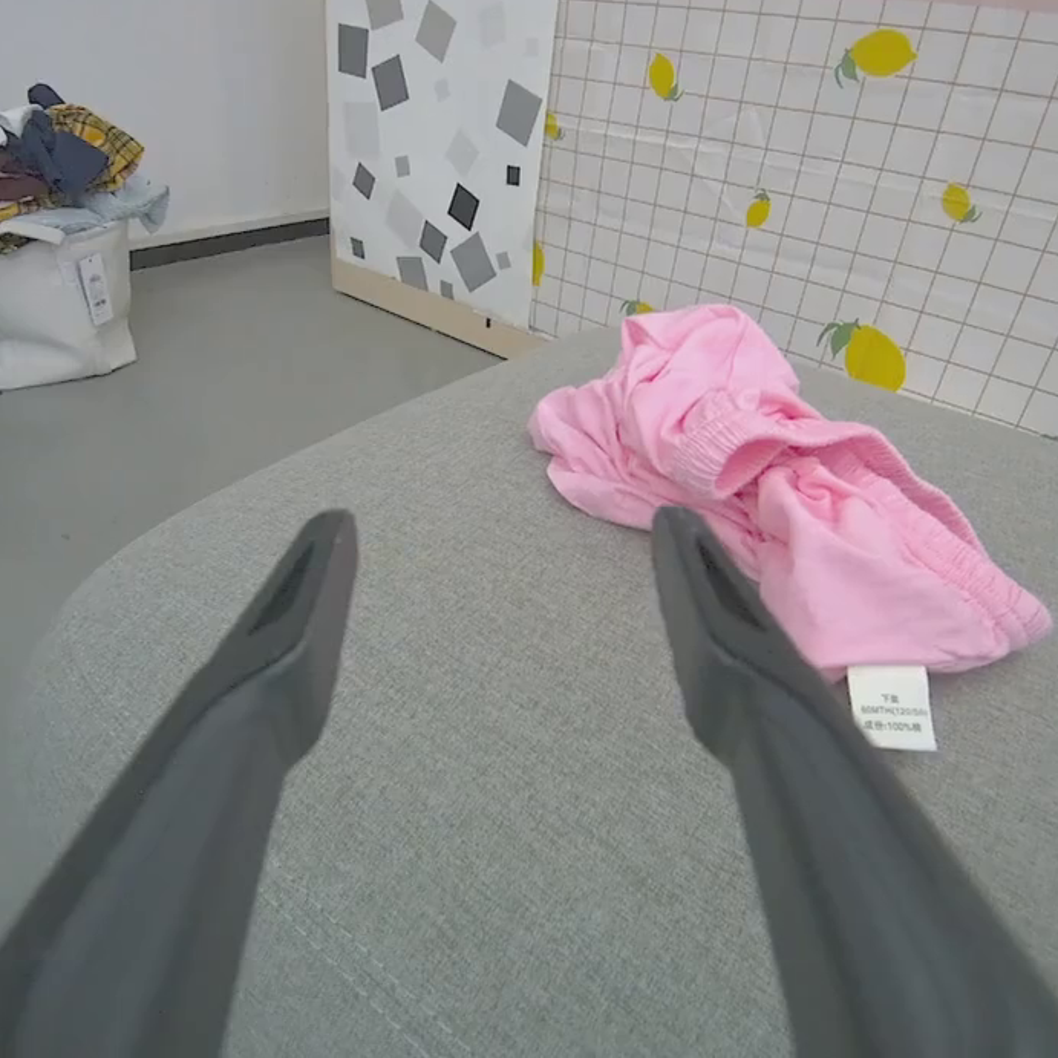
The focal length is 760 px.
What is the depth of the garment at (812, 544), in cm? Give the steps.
Actual size ≈ 17.1 cm
Endpoints: (613, 370), (955, 669)
Size in the image = sqrt((955 - 613)^2 + (669 - 370)^2) = 454 px
Distance = focal length * actual size / size in the image = 760 * 17.1 / 454 = 28.6 cm
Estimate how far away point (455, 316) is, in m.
1.376
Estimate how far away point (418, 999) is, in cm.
19.5
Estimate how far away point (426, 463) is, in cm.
40.3
